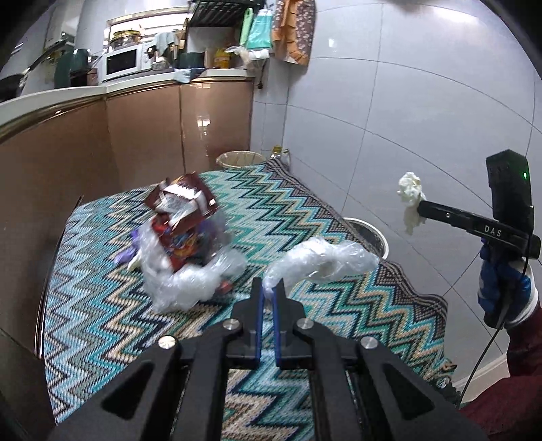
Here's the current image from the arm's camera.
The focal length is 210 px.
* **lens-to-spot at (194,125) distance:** 1.077 m
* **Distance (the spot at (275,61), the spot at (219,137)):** 0.591 m
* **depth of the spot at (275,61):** 0.862 m
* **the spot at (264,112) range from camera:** 1.080 m
